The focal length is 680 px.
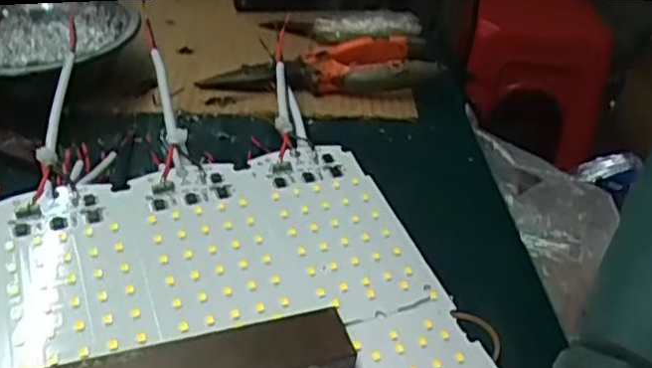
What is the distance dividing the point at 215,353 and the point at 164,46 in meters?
0.308

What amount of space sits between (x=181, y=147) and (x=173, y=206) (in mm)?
29

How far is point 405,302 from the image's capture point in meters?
0.247

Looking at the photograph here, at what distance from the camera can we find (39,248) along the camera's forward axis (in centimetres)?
24.0

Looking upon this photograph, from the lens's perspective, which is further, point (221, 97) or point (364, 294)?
point (221, 97)

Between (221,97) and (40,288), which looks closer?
(40,288)

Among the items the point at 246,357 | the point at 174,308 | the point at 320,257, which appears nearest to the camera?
the point at 246,357

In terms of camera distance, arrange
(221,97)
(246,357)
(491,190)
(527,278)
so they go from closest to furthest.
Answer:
(246,357), (527,278), (491,190), (221,97)

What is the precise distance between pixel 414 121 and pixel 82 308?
24.5cm

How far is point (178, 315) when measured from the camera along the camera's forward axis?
22.9cm

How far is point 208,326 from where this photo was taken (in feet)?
0.747

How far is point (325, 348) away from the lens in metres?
0.215

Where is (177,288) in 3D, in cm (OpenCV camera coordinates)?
(-5.2, 3.7, 23.7)

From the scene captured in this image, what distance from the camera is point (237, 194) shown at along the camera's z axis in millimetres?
271

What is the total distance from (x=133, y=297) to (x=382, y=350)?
0.087m

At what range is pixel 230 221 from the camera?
0.261 m

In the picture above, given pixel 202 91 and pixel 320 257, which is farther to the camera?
pixel 202 91

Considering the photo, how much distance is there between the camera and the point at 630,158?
1.955 feet

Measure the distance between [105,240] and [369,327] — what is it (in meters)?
0.100

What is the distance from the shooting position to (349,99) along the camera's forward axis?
422mm

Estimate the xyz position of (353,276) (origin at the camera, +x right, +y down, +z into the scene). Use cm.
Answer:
(1.0, 3.4, 25.1)

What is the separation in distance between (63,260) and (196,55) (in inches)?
10.09

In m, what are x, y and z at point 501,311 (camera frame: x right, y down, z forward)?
(0.078, 0.057, 0.301)
